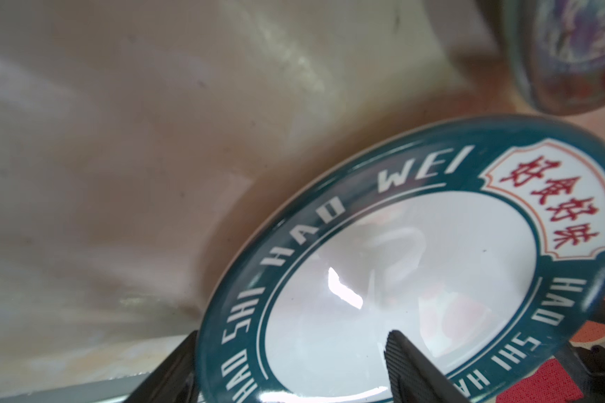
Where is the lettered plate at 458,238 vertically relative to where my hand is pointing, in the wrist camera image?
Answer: 3.3 centimetres up
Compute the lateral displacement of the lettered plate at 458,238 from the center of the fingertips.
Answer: 6.8 centimetres right
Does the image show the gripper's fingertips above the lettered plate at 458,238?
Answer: no
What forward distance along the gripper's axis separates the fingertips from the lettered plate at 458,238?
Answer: 1.8 centimetres
